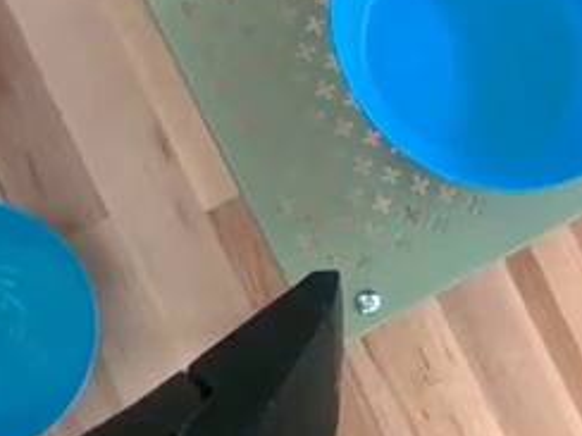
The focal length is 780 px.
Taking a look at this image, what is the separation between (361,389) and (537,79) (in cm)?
20.5

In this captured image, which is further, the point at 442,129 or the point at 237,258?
the point at 237,258

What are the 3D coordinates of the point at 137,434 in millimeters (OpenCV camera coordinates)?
(-12, 17, 65)

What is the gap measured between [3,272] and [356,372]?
186 millimetres

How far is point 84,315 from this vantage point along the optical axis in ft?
1.283

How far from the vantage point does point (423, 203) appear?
28.8 centimetres

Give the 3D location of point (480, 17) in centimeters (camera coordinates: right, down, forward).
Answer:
(7.4, -7.8, 29.0)

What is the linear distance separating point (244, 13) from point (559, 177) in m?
0.131

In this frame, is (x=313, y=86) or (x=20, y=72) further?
(x=20, y=72)

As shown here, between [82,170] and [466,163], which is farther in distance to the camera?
[82,170]

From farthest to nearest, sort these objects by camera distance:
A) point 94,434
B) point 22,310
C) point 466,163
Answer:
point 22,310
point 466,163
point 94,434

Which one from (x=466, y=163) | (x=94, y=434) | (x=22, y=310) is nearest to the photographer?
(x=94, y=434)

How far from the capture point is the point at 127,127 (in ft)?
1.390

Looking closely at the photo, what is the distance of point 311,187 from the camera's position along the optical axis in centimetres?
28.7

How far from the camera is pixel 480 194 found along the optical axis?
0.949 feet

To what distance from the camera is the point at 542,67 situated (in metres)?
0.291

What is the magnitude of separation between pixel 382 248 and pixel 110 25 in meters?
0.222

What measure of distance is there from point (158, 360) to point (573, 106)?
0.250 meters

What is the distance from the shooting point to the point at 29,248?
0.398 m

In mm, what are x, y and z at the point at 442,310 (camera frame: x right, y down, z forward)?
(85, 51, 424)

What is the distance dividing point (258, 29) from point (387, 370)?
21.3cm

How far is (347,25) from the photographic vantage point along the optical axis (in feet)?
0.861

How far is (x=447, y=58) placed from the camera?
290mm
